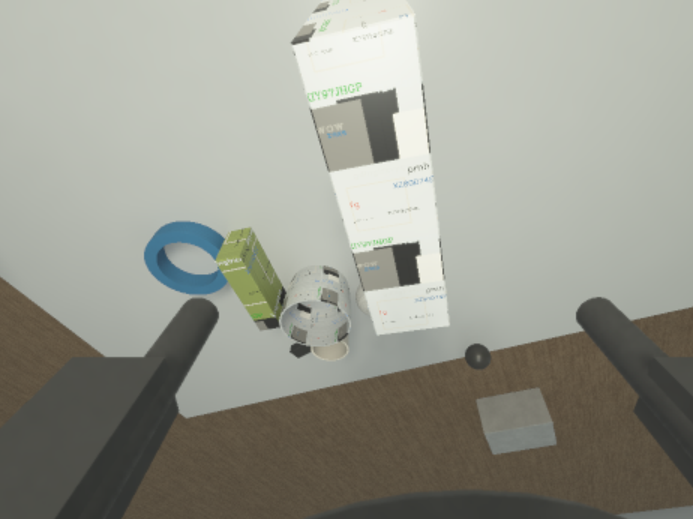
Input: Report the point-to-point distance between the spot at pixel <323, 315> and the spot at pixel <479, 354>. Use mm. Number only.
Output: 248
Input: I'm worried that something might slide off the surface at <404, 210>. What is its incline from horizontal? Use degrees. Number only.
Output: 0
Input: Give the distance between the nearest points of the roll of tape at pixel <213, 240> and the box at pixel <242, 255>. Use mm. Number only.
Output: 8
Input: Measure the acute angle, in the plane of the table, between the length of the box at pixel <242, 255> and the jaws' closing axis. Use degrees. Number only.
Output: 75
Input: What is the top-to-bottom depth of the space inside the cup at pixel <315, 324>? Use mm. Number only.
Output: 61
